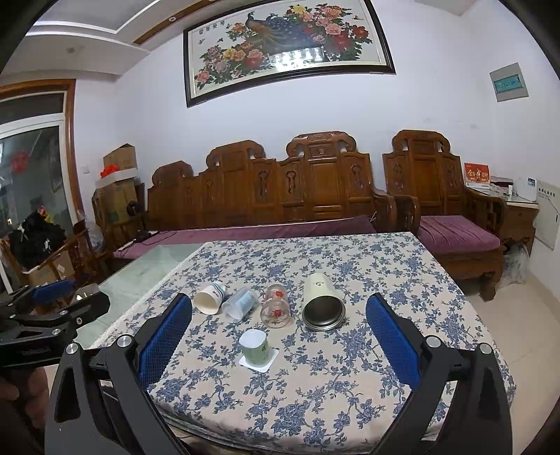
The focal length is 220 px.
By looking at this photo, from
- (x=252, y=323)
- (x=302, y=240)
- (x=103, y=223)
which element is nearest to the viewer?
(x=252, y=323)

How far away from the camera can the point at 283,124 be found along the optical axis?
1.534 m

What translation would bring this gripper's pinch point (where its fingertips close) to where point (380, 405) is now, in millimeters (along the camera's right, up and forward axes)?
(159, -229, 102)

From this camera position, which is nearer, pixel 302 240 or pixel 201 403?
pixel 201 403

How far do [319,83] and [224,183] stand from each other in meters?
1.137

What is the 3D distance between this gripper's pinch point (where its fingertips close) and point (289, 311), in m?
0.363

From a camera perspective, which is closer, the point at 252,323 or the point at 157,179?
the point at 252,323

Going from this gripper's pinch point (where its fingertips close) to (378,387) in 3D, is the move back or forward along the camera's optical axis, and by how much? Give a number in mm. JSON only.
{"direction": "forward", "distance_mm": 136}

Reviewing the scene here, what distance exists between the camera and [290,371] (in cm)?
33.7

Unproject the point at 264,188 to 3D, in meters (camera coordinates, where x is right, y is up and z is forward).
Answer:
(-0.117, 0.369, 1.653)

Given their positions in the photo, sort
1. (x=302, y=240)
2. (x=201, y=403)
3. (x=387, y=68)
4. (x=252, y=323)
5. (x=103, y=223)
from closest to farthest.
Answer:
(x=201, y=403) → (x=252, y=323) → (x=302, y=240) → (x=387, y=68) → (x=103, y=223)

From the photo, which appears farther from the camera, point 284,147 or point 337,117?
point 284,147

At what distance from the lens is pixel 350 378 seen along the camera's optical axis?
299mm

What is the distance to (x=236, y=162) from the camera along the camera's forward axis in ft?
5.505

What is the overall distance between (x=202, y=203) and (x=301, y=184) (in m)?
0.880

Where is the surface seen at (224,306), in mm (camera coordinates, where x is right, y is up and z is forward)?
(-141, -181, 522)

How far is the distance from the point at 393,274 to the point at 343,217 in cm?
98.4

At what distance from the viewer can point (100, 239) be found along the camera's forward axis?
4.958ft

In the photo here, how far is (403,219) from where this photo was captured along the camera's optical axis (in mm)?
1026

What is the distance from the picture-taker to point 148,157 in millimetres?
1914

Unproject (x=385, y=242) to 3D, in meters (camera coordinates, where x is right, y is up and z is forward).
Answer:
(0.427, -0.026, 0.792)

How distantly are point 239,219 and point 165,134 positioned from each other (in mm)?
1219

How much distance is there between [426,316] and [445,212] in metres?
1.339

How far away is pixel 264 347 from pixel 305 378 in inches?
3.69

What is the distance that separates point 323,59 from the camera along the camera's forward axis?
1251 millimetres

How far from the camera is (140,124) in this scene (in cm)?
180.0

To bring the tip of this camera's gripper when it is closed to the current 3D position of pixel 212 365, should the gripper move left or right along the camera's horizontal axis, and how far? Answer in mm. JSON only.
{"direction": "left", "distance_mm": 132}
